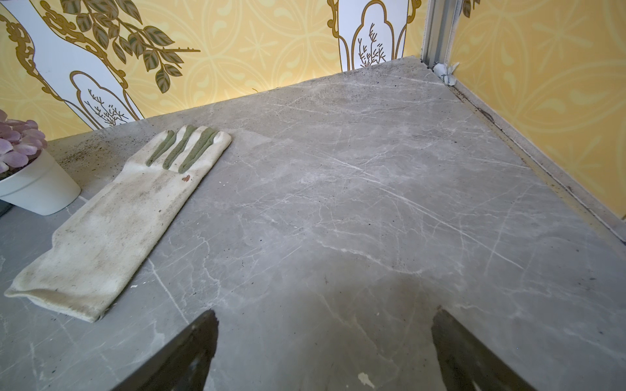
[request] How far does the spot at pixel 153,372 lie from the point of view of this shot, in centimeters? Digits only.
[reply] 6.2
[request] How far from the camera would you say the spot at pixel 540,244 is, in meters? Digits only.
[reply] 0.168
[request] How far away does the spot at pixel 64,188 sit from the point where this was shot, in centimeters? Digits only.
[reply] 28.7
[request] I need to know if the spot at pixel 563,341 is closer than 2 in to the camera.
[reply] no
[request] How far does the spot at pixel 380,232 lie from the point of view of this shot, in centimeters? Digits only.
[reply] 19.6
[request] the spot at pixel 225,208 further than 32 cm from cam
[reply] no
